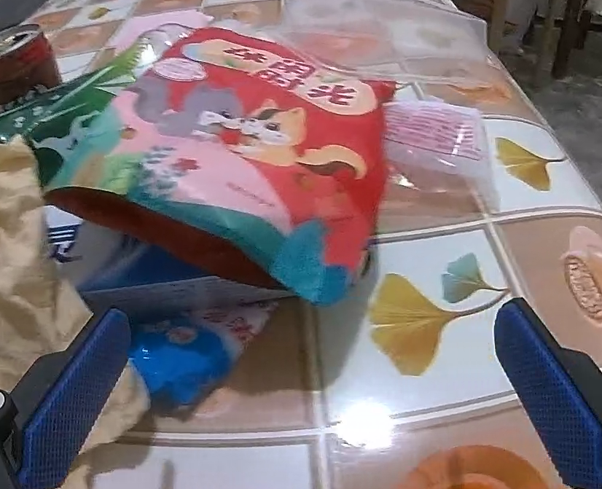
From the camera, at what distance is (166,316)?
191 mm

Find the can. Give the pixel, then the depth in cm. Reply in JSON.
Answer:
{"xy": [15, 65], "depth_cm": 23.9}

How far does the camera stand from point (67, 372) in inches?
3.24

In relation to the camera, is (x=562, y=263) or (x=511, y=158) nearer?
(x=562, y=263)

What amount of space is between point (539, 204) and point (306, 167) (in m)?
0.154

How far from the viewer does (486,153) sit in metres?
0.257

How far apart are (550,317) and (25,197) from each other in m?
0.235

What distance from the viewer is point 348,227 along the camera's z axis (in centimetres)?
16.8

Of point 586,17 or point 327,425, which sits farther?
point 586,17

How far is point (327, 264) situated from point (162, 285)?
6.9cm

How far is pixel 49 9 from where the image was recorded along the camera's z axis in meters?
0.580

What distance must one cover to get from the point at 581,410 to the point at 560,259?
16.8 centimetres

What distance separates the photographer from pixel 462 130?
0.242 metres

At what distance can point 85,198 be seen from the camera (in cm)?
15.2

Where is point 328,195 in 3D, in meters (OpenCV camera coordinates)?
(0.010, -0.018, 0.168)

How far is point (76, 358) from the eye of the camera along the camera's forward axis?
3.43 inches

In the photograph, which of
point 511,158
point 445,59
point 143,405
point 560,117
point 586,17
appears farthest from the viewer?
point 586,17

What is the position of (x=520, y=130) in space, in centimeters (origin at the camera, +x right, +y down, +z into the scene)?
(15.9, -7.9, 29.0)
